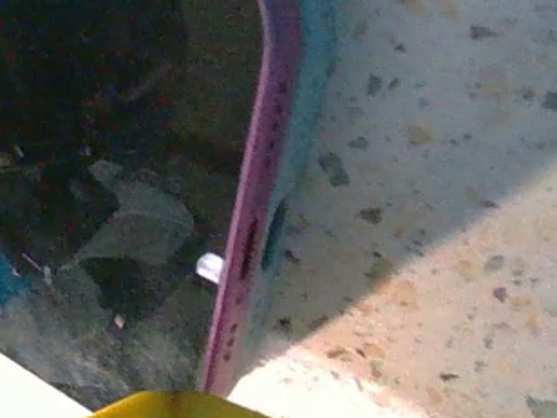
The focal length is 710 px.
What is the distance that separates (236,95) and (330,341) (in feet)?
0.13

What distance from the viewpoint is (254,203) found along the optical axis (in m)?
0.09

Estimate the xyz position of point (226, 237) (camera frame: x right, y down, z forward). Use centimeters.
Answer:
(-0.7, 0.4, 9.2)

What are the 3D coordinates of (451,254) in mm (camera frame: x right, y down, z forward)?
(22, 6, 96)

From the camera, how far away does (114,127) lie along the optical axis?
96mm

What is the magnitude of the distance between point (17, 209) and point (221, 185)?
0.127ft

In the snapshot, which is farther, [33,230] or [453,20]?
[33,230]

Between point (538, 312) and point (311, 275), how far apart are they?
1.14 inches

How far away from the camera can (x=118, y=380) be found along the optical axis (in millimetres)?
109

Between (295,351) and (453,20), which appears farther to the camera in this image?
(295,351)

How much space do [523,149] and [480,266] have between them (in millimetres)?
16

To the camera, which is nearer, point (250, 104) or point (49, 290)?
point (250, 104)

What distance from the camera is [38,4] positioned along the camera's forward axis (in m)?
0.10

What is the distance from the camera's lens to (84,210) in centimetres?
10.3

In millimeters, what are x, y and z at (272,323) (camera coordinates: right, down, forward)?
(-1, 17, 108)

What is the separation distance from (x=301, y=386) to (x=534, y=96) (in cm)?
5.3

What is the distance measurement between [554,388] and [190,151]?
0.05 m

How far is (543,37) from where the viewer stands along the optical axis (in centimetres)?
8.5

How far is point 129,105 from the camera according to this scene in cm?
9.4

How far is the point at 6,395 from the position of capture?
136 mm

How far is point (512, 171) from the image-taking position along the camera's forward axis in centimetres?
9.0
